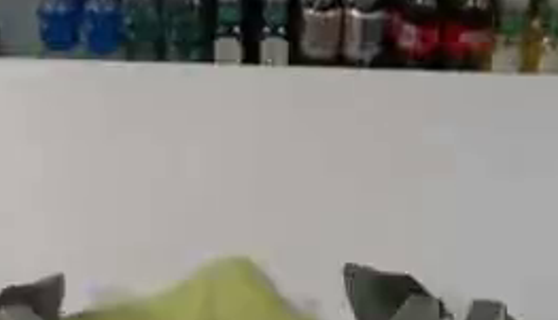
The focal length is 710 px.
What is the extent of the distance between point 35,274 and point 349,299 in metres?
0.11

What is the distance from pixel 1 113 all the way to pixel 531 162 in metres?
0.24

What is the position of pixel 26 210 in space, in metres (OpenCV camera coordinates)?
(-0.098, 0.020, 0.264)

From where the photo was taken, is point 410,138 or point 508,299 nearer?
point 508,299

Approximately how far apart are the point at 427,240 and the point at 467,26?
0.91 m

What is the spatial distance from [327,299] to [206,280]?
40 millimetres

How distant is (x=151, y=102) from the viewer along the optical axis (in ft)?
1.11

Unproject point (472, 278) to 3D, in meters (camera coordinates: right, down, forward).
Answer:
(0.063, 0.040, 0.245)

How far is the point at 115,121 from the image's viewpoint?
32.3 centimetres

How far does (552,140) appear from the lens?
0.32 meters

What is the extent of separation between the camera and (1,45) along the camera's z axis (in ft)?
3.50

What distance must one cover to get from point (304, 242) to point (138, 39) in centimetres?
94.2

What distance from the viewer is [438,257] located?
25.3 cm

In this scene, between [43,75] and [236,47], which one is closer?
[43,75]

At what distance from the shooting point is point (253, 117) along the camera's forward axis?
33.0 cm

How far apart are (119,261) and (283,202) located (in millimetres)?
69

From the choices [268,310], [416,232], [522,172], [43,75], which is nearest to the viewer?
[268,310]

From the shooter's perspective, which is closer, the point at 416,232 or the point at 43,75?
the point at 416,232

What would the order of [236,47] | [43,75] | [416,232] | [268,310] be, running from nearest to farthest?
[268,310] → [416,232] → [43,75] → [236,47]

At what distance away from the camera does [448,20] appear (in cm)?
110.7

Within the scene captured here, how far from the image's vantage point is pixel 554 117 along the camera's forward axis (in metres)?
0.34

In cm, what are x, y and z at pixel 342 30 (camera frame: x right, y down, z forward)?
(9.7, -20.5, 113.1)

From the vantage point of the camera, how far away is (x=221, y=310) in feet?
0.74
